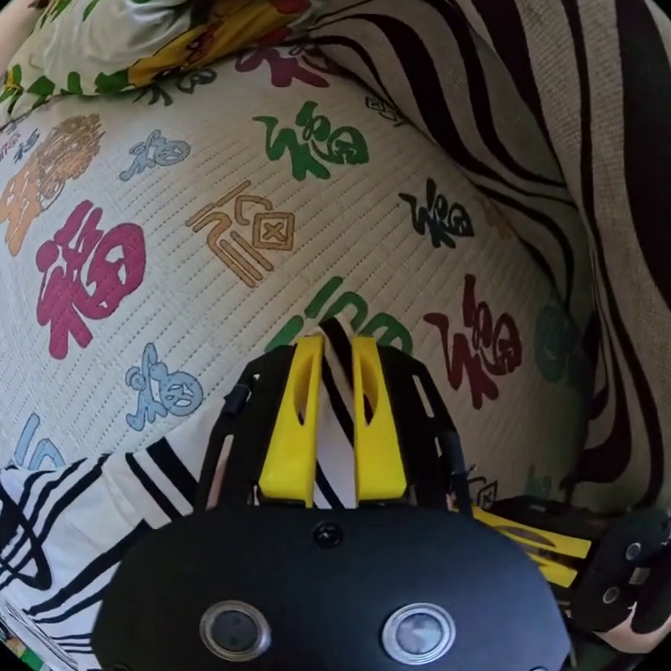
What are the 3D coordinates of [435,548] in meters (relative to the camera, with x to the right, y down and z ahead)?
(0.021, 0.045, 0.042)

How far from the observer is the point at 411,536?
0.146ft

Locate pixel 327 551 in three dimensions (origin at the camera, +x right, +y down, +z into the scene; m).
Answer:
(-0.002, 0.045, 0.043)

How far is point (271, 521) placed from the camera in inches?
1.88

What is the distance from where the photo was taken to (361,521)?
0.048 m

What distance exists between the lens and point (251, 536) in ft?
0.145

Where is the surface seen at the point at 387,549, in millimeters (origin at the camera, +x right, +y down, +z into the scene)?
(11, 44, 42)

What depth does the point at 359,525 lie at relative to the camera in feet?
0.155

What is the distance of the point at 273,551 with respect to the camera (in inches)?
1.65

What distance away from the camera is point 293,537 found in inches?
1.76

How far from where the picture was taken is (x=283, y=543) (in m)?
0.044

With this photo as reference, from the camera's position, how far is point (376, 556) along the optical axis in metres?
0.041
